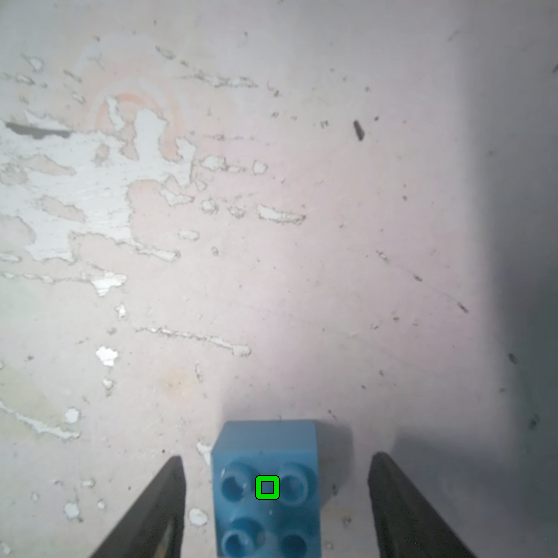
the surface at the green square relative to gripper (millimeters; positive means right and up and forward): [-2, -1, -6]
